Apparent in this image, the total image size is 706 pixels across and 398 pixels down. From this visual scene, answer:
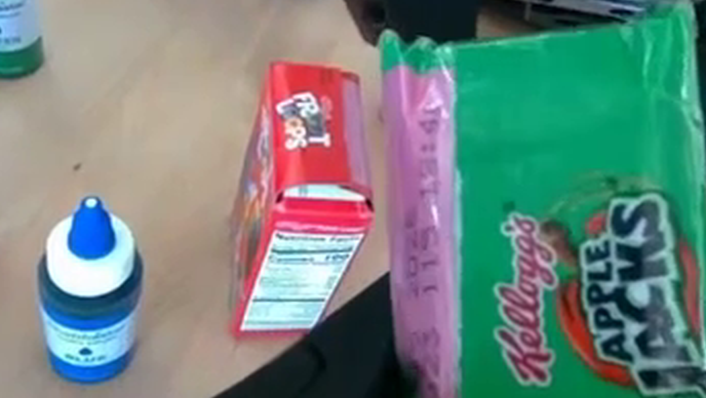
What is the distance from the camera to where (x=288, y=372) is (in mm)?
70

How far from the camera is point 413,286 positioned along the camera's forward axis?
0.236 feet

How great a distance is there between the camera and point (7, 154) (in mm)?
372

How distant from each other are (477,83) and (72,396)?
0.29 metres

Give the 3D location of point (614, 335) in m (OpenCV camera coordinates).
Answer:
(0.026, 0.014, 0.064)

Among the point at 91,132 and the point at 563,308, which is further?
the point at 91,132

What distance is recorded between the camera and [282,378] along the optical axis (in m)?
0.07

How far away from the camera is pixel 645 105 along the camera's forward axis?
0.217ft

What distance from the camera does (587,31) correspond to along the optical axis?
0.07 m

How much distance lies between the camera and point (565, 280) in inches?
2.59

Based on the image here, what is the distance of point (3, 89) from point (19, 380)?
0.540 feet

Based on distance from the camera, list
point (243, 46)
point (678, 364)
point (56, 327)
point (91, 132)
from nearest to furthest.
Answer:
point (678, 364) → point (56, 327) → point (91, 132) → point (243, 46)

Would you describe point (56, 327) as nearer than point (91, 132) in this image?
Yes

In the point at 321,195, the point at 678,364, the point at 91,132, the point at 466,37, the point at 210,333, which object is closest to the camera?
the point at 678,364

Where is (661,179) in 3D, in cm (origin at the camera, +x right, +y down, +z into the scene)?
(3.2, -0.2, 6.4)

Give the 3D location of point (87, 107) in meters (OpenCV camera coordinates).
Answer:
(-0.145, -0.052, 0.401)

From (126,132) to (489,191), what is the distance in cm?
35.8

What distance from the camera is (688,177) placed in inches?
2.52

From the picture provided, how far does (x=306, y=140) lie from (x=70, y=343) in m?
0.12

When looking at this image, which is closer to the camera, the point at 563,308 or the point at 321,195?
the point at 563,308

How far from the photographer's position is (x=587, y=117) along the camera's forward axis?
0.07 metres

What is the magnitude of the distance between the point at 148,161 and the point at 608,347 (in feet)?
1.17
